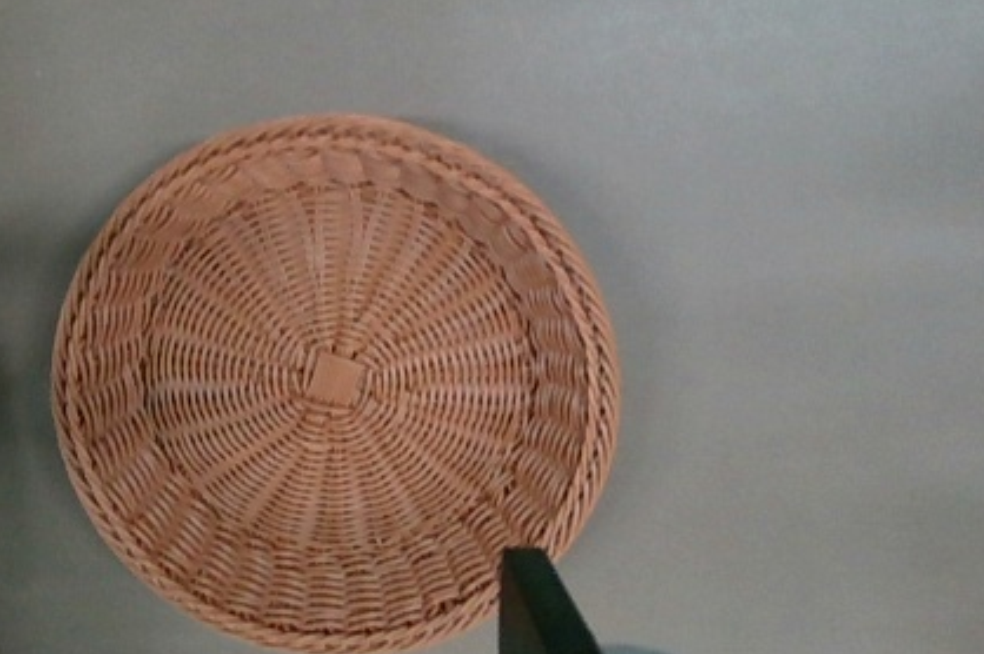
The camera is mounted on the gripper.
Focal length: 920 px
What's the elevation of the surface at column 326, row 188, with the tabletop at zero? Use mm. About 15mm.
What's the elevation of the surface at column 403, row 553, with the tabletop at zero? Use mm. About 21mm.
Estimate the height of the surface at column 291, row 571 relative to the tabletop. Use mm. About 21mm.
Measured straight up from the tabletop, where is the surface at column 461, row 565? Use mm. About 34mm.
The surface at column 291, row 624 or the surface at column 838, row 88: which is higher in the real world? The surface at column 291, row 624.
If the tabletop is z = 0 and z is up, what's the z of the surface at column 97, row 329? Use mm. About 48mm.
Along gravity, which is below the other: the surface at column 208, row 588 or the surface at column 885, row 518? The surface at column 885, row 518.
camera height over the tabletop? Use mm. About 502mm.
